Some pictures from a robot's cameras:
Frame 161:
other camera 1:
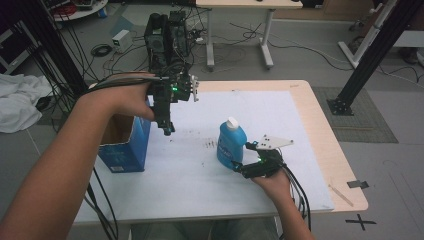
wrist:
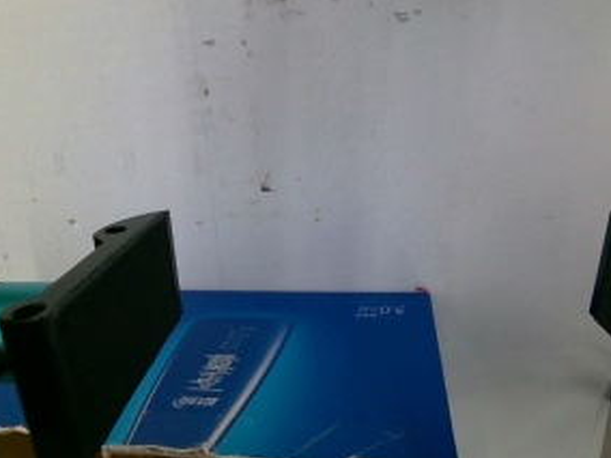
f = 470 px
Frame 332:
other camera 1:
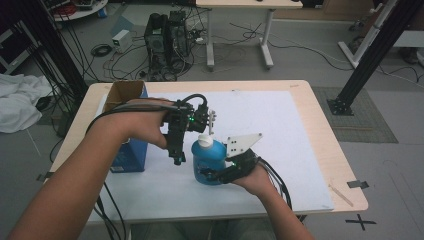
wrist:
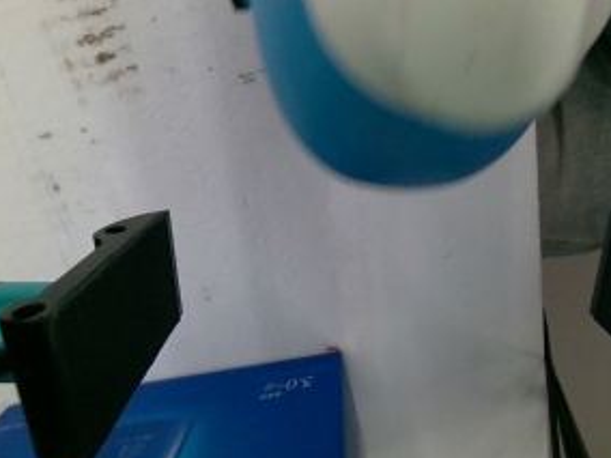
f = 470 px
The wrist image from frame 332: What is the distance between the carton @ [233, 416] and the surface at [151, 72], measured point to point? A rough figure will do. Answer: 21 cm.
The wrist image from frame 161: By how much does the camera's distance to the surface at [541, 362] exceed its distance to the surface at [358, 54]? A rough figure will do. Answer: 5 cm.
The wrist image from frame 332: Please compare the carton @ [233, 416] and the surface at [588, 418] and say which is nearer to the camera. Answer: The carton @ [233, 416].
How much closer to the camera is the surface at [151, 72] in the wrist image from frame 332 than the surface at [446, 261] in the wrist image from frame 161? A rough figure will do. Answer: 6 cm.
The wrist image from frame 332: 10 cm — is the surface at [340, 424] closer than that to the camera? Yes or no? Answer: No.
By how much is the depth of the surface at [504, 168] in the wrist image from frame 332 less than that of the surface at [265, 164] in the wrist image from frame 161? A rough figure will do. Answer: 5 cm.
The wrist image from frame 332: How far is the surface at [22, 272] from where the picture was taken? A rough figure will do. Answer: 32 cm.
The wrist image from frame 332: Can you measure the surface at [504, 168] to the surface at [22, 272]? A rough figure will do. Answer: 32 cm.
